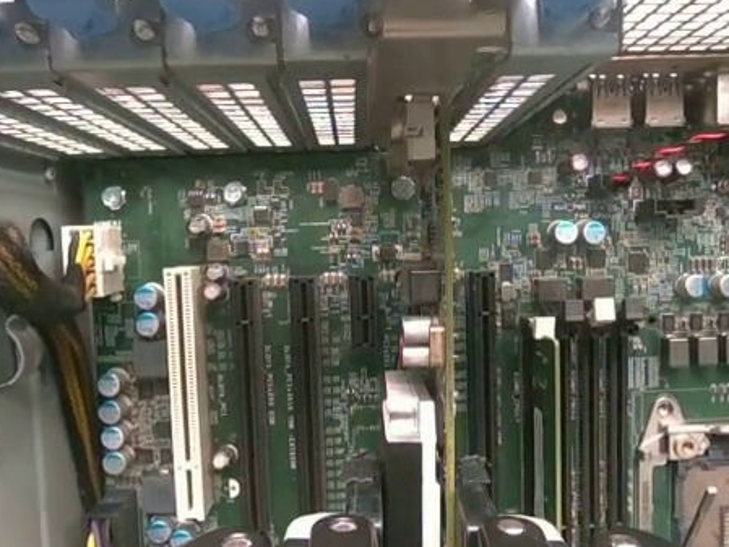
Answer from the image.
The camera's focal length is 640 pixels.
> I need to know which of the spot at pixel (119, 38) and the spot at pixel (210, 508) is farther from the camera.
the spot at pixel (210, 508)
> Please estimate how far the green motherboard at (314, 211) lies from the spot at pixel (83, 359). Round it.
9 cm
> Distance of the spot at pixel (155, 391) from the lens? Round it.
23 cm
